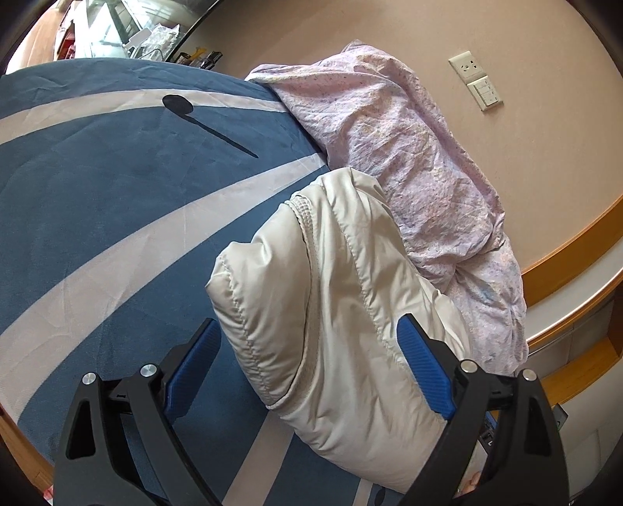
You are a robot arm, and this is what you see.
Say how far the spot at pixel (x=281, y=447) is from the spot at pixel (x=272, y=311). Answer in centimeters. ~9.9 cm
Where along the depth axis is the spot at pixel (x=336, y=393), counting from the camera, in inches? I'd say 4.6 in.
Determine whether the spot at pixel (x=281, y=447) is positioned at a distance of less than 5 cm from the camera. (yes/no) No.
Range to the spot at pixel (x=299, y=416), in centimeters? The spot at pixel (x=299, y=416) sits about 11.2 cm away.
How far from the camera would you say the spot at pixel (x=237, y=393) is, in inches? It's 4.6 in away.
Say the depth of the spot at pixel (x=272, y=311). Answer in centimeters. Looks like 11.0 cm.
